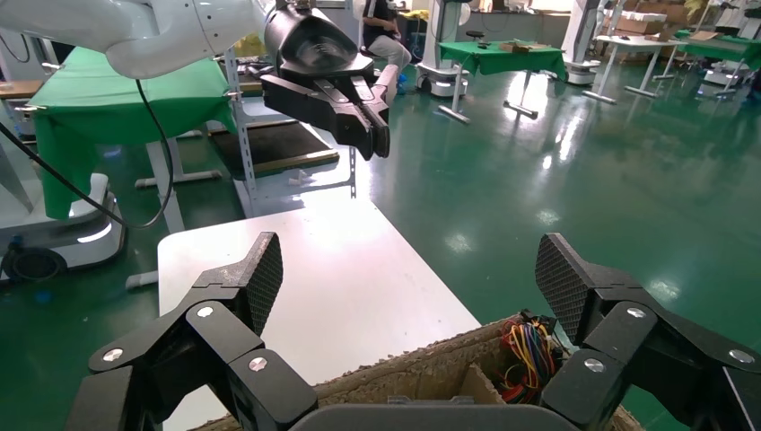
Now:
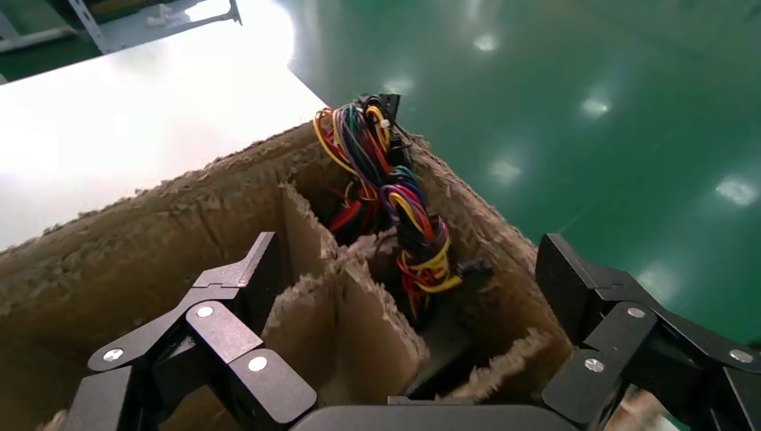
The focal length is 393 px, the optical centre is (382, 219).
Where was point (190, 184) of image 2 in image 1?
[422, 357]
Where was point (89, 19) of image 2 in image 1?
[251, 176]
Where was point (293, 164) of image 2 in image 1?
[477, 351]
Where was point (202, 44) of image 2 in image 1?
[348, 216]
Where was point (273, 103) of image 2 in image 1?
[403, 273]
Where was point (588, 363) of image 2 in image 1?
on the gripper
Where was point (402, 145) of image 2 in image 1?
[562, 355]
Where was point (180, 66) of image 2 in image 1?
[332, 232]
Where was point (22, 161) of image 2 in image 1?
hidden
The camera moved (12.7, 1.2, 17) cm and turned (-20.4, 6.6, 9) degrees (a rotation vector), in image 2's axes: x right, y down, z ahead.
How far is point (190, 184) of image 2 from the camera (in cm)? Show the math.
In image 1: (422, 357)
Lens distortion: small
Without the rotation = (422, 357) rotated by (20.4, -6.6, -9) degrees = (385, 208)
Parallax in x = 385 - 190 = 195 px
Pixels from centre = 385 - 382 = 3 px
Depth = (focal length * move right - pixels from centre * move ahead) / parallax = (393 * 12.7 - 3 * 17) / 195 = (4991.1 - 51) / 195 = 4940.1 / 195 = 25.3 cm
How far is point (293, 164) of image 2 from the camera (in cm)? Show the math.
In image 1: (477, 351)
Lens distortion: small
Without the rotation = (477, 351) rotated by (20.4, -6.6, -9) degrees = (434, 194)
Parallax in x = 434 - 293 = 141 px
Pixels from centre = 434 - 382 = 52 px
Depth = (focal length * move right - pixels from centre * move ahead) / parallax = (393 * 12.7 - 52 * 17) / 141 = (4991.1 - 884) / 141 = 4107.1 / 141 = 29.1 cm
